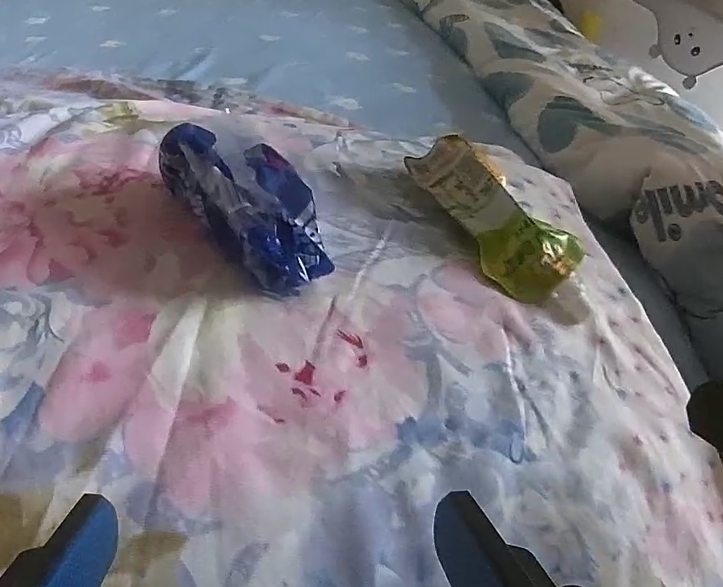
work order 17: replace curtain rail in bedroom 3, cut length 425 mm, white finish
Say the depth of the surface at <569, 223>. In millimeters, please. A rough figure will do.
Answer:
Roughly 375 mm.
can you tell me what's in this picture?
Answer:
two crumpled plastic packages are lying on a flowery cover on a bed, with the tips of a gripper poking in at the bottom.
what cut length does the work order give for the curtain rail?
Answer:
425 mm
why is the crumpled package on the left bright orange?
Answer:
it's not orange, it's dark blue
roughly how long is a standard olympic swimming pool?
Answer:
50 metres
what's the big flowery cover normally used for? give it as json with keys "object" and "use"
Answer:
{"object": "flowery bed cover", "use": "keeping someone warm in bed"}
